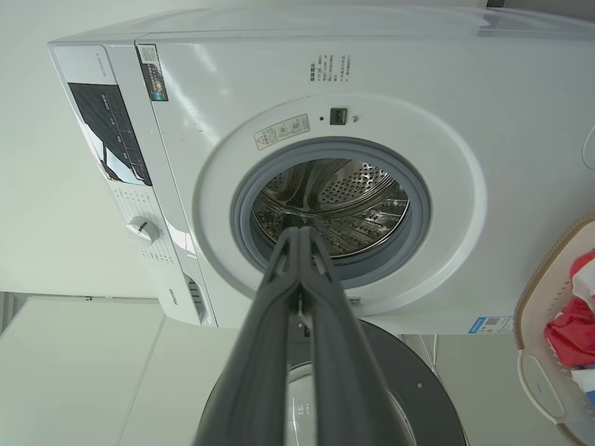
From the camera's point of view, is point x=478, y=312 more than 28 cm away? Yep.
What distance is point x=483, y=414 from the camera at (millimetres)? 903 mm.
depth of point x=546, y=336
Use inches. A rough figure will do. 20 in.
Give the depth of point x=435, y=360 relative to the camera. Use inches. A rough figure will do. 49 in.
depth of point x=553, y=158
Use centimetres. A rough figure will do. 43 cm.
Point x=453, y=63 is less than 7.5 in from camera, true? Nope.
